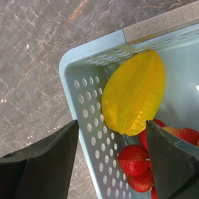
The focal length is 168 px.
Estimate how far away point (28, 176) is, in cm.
6.1
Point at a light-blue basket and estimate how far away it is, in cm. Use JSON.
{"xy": [75, 64], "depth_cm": 15.1}
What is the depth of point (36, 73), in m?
0.256
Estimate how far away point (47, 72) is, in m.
0.250
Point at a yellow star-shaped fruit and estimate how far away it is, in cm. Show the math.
Pixel: (134, 98)
Endpoints: (116, 131), (154, 50)
Span in pixels = sqrt((154 - 116)^2 + (131 - 50)^2) = 89 px
True span: about 9.4 cm
Distance = focal length * true span / span in pixels = 168 * 9.4 / 89 = 17.7 cm
